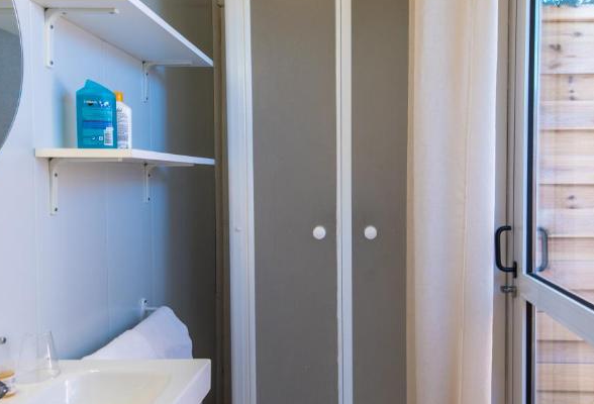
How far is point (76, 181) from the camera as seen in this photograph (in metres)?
1.31

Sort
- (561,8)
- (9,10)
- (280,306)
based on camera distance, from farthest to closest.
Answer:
(280,306) → (561,8) → (9,10)

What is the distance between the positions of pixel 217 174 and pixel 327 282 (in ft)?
3.54

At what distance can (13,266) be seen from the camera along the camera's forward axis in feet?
3.57

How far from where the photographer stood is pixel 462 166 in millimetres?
1435

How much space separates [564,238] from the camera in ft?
4.19

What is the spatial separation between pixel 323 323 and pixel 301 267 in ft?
0.78

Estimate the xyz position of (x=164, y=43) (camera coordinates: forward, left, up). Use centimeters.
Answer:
(148, 43, 52)

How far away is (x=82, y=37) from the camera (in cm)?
131

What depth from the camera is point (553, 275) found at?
4.40 ft

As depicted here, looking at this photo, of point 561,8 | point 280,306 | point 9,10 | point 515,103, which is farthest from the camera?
point 280,306

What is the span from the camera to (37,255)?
3.84 feet

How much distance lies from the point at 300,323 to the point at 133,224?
28.3 inches

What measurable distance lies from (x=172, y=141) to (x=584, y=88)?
5.16 ft

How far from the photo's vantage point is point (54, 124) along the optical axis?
121 cm

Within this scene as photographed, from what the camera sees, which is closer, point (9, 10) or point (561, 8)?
point (9, 10)

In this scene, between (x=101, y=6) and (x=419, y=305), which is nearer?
(x=101, y=6)

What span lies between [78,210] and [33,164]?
0.22 meters

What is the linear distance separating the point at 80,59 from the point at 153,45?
0.27 metres

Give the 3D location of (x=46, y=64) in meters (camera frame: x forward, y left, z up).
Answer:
(1.17, 0.62, 0.35)

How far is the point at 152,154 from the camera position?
1.26 m

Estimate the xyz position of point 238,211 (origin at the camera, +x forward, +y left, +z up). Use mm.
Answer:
(1736, 211, -30)

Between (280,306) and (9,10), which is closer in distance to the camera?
(9,10)
